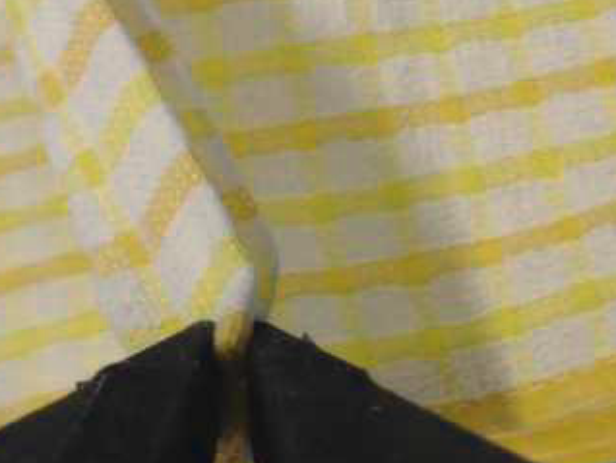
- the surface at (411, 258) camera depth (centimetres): 23.5
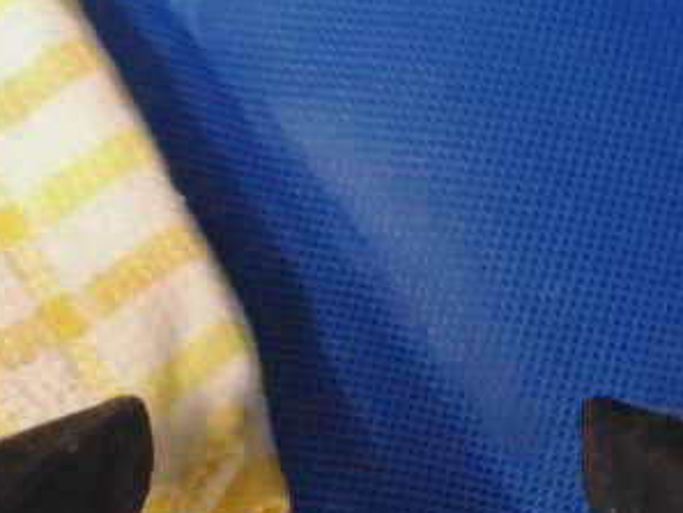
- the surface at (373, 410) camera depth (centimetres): 18.8
